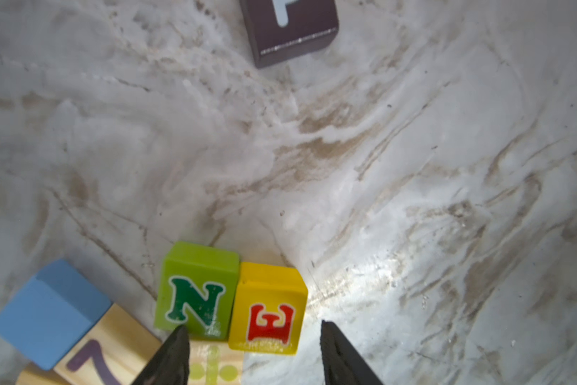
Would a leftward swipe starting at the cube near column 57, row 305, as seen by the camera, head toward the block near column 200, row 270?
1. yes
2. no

2

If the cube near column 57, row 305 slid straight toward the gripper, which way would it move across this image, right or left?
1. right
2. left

1

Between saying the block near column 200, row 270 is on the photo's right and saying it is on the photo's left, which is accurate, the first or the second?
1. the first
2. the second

2

